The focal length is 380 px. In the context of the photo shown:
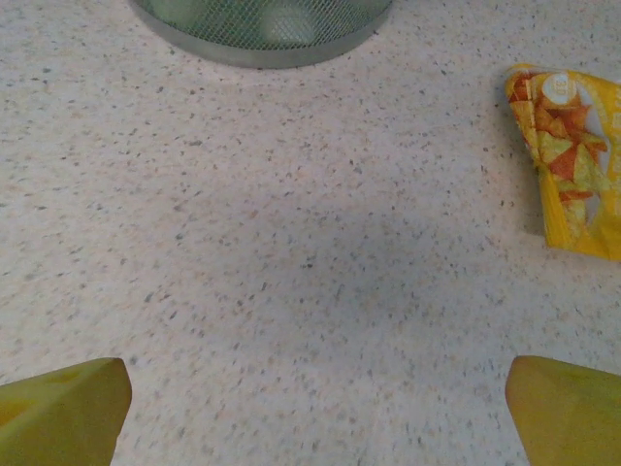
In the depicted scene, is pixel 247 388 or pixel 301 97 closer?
pixel 247 388

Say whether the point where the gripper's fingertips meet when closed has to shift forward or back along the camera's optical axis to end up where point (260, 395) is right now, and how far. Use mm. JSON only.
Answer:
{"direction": "forward", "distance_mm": 96}

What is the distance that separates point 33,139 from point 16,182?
0.028m

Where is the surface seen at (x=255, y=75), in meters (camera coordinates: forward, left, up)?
(0.254, 0.038, 0.108)

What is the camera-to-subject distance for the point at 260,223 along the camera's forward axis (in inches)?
8.62

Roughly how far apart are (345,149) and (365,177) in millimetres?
22

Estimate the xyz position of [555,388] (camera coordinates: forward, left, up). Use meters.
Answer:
(0.076, -0.049, -0.031)

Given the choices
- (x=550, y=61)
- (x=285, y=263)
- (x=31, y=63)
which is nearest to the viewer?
(x=285, y=263)

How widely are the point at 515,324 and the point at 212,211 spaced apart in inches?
7.29

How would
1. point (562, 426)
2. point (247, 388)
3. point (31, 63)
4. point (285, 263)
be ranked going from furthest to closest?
point (31, 63) > point (285, 263) > point (247, 388) > point (562, 426)

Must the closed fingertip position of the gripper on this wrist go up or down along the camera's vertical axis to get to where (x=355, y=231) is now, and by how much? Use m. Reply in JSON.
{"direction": "up", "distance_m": 0.038}

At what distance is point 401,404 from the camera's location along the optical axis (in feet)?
0.637

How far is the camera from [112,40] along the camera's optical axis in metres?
0.252

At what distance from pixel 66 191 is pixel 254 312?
127 mm

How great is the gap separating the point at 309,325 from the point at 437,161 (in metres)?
0.134

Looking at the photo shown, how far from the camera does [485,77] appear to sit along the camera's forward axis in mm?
275

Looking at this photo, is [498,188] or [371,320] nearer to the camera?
[371,320]

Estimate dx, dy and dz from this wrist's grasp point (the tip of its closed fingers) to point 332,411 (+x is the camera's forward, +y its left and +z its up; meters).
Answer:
(0.097, -0.009, -0.053)

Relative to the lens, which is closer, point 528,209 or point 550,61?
point 528,209

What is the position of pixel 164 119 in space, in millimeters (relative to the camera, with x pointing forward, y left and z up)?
(235, 92, 73)

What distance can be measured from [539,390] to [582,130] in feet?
0.720

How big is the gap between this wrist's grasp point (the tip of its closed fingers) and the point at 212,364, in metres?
0.115

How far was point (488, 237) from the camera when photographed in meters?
0.231

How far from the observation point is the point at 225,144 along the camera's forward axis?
23.4 centimetres

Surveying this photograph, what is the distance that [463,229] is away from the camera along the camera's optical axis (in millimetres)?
231

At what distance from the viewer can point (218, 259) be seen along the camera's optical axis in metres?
0.209

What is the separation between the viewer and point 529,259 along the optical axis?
22.9 cm
